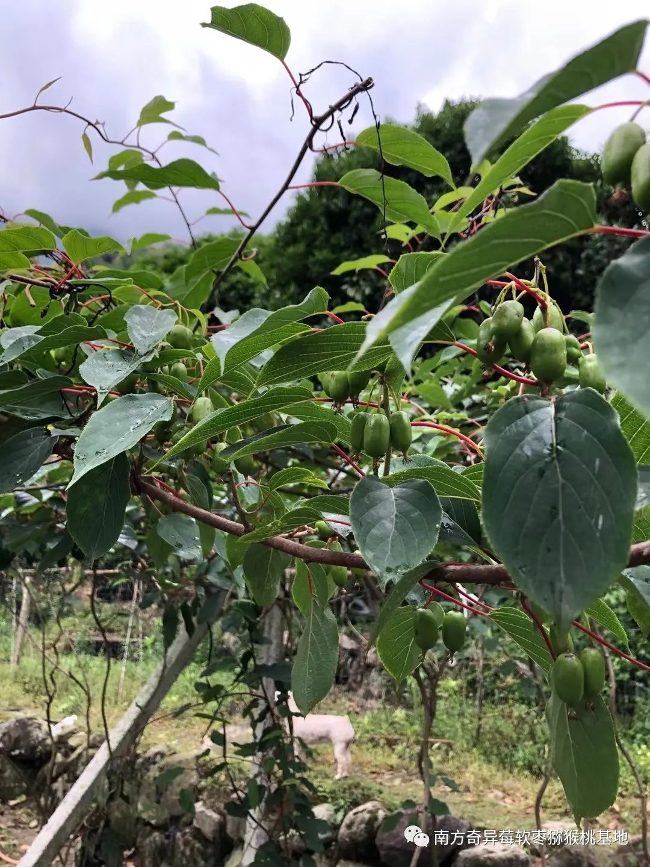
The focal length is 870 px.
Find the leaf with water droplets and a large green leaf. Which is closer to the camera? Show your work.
Leaf with water droplets: at (559, 498), depth ~ 35.5 cm
Large green leaf: at (484, 262), depth ~ 30.5 cm
Compare the depths: 30.5 < 35.5
Closer: large green leaf
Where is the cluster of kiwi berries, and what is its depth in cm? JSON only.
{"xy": [537, 343], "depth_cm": 39.8}
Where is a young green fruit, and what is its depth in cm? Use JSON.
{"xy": [549, 354], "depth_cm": 39.3}
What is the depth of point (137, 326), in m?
0.600
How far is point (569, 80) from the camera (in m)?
0.297
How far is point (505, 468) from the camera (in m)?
0.365
